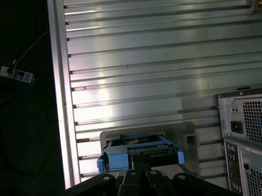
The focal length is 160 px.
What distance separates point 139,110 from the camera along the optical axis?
37.9cm

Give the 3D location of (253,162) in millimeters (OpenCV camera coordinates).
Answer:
(220, 111, 287)

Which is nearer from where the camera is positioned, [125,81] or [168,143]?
[168,143]

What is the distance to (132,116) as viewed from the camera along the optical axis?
0.378 meters

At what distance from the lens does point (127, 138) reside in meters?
0.348

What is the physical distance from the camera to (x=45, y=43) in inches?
47.53

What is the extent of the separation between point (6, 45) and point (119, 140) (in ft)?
4.428

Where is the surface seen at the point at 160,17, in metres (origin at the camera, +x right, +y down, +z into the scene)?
(0.072, -0.200, 0.389)

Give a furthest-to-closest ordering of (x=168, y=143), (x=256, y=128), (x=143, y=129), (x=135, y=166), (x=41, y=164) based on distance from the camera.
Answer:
(x=41, y=164), (x=143, y=129), (x=256, y=128), (x=168, y=143), (x=135, y=166)

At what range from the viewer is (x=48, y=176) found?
1.172m

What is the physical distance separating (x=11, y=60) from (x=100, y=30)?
1159mm

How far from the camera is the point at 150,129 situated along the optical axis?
37.4 centimetres

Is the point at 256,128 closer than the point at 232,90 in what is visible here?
Yes

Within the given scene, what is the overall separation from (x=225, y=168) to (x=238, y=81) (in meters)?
0.208

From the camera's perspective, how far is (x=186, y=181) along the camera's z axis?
104 mm

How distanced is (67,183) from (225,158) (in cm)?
36.7

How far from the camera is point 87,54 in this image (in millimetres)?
383

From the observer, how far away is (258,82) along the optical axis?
0.386 meters

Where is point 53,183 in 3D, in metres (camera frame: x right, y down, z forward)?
(-0.561, 0.612, 1.172)

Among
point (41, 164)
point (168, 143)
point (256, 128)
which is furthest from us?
point (41, 164)

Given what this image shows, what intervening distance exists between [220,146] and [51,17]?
0.502 metres

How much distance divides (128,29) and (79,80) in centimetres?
16.7

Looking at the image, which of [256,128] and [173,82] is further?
[173,82]
